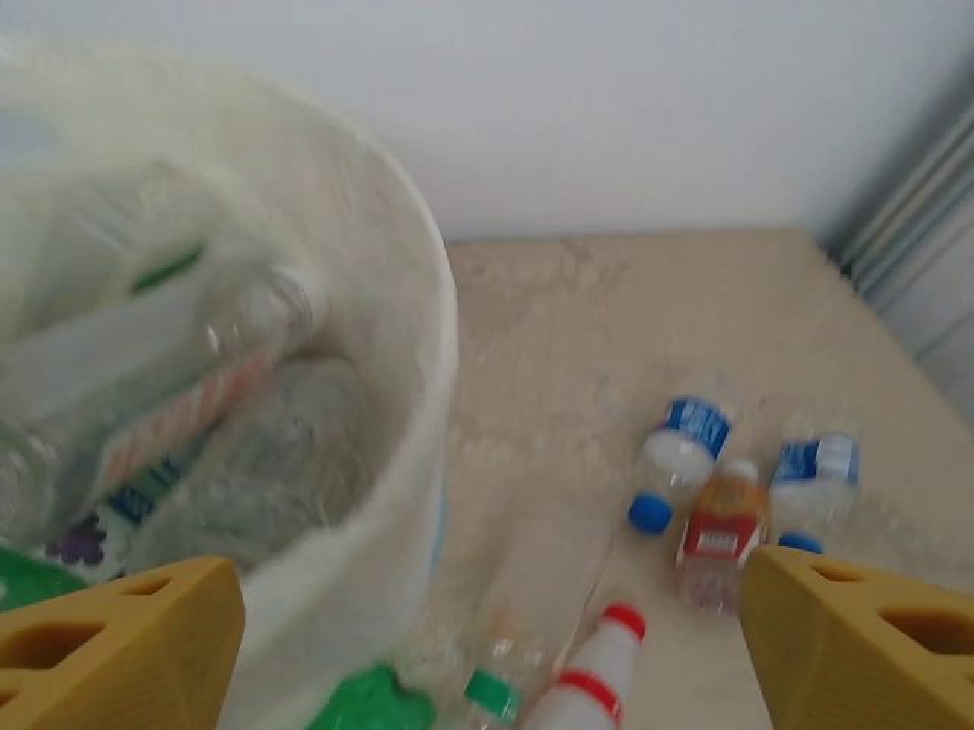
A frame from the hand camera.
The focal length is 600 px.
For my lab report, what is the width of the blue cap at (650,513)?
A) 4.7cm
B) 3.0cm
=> B
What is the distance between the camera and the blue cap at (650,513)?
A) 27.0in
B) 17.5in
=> B
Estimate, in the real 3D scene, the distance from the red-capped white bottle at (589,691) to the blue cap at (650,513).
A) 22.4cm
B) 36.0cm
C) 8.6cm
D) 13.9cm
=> D
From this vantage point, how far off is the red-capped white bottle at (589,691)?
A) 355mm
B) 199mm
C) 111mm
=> A
